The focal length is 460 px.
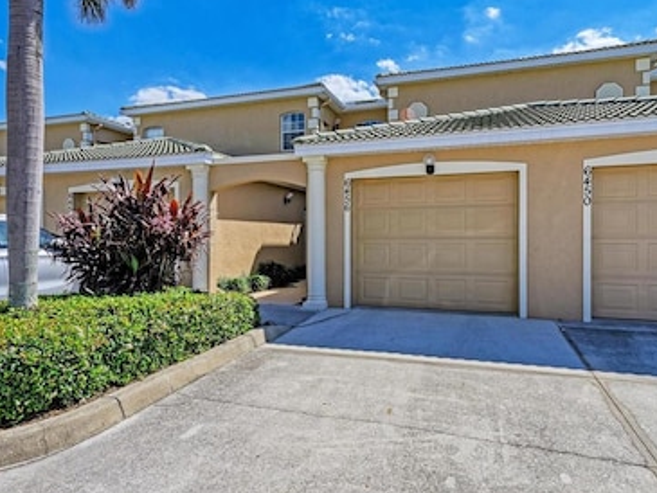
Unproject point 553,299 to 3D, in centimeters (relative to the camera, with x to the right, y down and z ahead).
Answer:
(370, 86, 755)

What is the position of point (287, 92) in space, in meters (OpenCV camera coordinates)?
(-1.29, -4.89, 14.51)

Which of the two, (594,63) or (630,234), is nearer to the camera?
(630,234)

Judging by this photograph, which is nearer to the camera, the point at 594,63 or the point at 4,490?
the point at 4,490

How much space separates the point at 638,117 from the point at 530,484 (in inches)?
251

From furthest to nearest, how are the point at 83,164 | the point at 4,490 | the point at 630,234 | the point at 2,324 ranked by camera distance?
the point at 83,164 > the point at 630,234 > the point at 2,324 > the point at 4,490

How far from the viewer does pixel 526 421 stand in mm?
3787

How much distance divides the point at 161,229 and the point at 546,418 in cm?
479

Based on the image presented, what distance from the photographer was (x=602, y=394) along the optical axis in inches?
171

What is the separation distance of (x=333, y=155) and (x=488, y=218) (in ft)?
10.0

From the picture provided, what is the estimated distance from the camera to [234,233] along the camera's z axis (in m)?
12.2

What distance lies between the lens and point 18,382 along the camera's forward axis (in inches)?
134

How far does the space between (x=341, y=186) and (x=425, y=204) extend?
1.63 m

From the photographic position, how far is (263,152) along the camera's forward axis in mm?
15133

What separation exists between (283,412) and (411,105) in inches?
450

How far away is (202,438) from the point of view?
3554mm

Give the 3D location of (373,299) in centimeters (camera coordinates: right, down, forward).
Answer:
(86, 99, 876)

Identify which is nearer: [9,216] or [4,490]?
[4,490]

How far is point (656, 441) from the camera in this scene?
11.3 ft

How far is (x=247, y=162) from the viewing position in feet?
34.5

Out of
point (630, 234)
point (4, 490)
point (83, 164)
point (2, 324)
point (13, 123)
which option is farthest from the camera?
point (83, 164)

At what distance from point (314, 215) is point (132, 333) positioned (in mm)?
4995

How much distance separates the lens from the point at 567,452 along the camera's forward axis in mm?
3280
